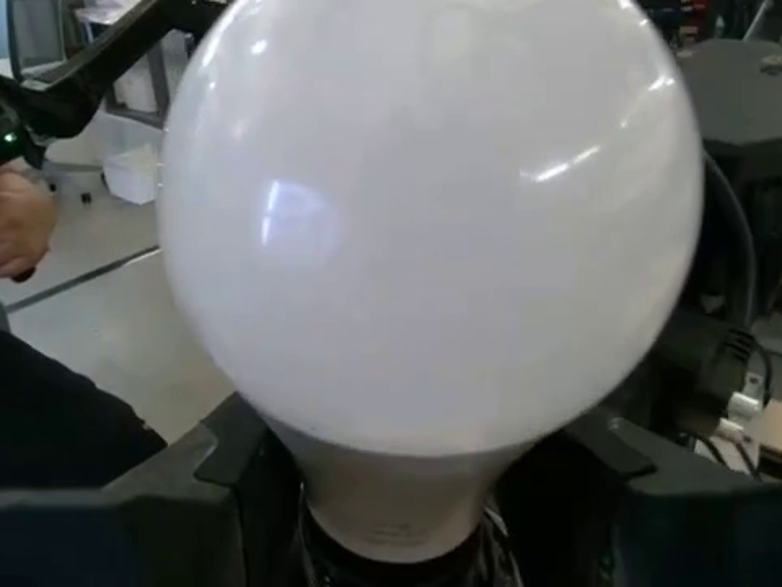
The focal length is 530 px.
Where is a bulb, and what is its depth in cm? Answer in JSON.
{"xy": [432, 188], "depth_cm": 5.1}
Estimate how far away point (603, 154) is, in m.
0.052
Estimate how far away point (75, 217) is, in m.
3.128
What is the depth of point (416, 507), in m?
0.068
